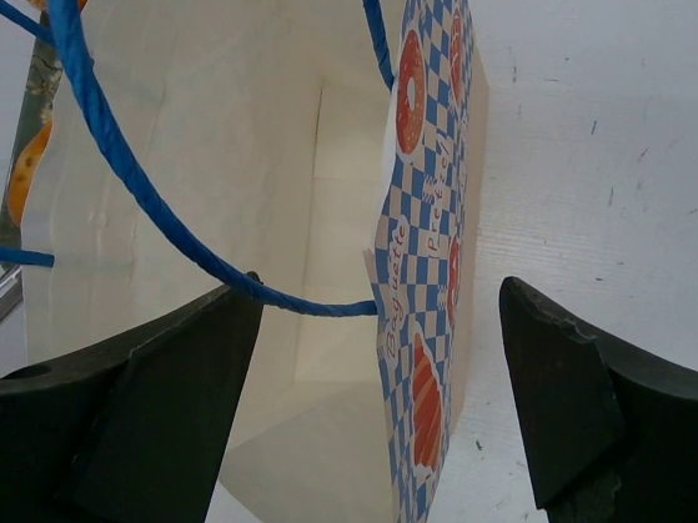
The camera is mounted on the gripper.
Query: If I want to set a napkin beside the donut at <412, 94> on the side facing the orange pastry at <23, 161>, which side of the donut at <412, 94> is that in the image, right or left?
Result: left
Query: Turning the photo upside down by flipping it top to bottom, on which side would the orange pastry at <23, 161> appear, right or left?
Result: left
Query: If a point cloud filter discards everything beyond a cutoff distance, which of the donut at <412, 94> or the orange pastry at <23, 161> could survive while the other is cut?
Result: the donut
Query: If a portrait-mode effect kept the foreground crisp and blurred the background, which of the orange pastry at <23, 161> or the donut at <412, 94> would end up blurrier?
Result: the orange pastry
